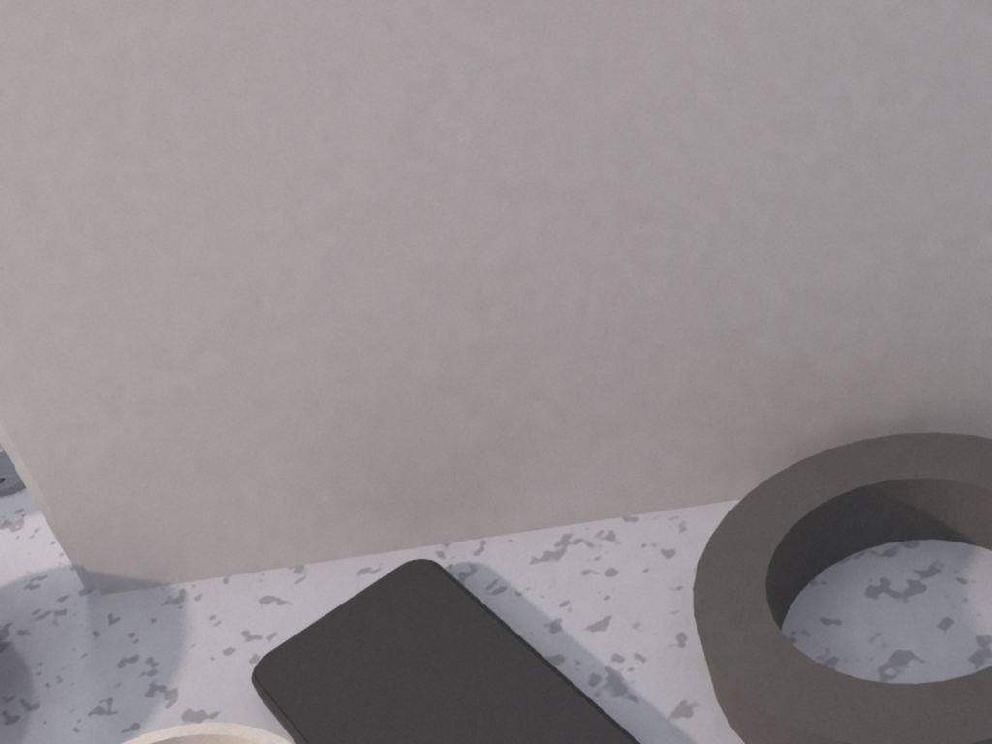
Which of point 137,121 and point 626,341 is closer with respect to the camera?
point 137,121

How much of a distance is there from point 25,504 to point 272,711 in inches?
7.27

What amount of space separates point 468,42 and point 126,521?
0.689 feet

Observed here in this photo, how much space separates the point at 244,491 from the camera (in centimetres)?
48.6

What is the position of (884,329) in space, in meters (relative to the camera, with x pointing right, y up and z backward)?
(0.112, 0.012, -0.429)

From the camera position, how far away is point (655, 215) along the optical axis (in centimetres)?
41.3

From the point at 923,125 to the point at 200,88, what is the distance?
0.631ft

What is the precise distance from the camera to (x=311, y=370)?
454 millimetres

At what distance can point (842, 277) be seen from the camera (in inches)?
16.54

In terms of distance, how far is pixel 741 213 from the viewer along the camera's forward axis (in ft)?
1.347

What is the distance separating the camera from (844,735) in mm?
358

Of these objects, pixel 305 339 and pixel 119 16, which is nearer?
pixel 119 16

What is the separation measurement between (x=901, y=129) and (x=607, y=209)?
3.18 inches

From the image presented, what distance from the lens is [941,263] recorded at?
0.415 meters

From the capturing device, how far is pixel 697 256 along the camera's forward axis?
420 millimetres

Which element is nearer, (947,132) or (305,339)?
(947,132)

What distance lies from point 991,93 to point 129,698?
0.313 m

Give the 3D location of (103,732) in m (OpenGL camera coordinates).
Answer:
(-0.122, -0.112, -0.463)

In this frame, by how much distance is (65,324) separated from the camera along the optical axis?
17.76 inches

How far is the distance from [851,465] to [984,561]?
4.6cm

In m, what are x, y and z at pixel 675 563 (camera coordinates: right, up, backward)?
(0.055, -0.058, -0.456)
